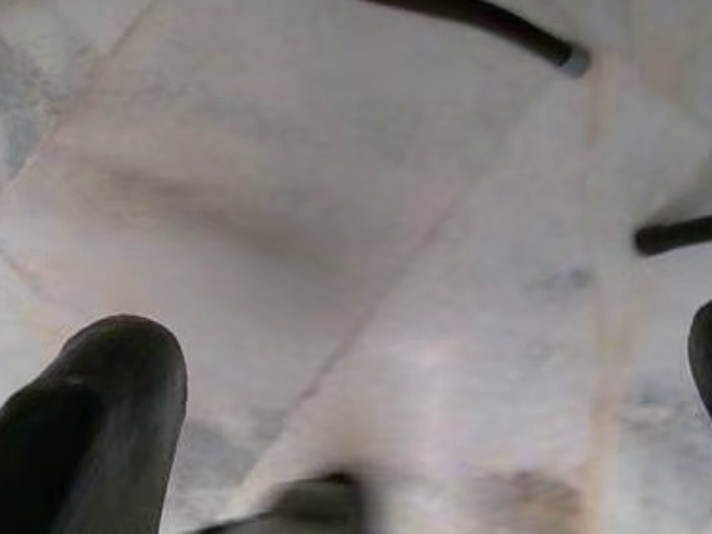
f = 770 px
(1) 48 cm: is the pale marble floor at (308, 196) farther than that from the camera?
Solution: yes
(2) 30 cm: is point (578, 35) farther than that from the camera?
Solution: yes
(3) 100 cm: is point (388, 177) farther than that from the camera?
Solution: no
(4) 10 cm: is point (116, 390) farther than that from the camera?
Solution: no
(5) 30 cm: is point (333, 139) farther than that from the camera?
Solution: yes
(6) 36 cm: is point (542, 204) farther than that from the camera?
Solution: yes
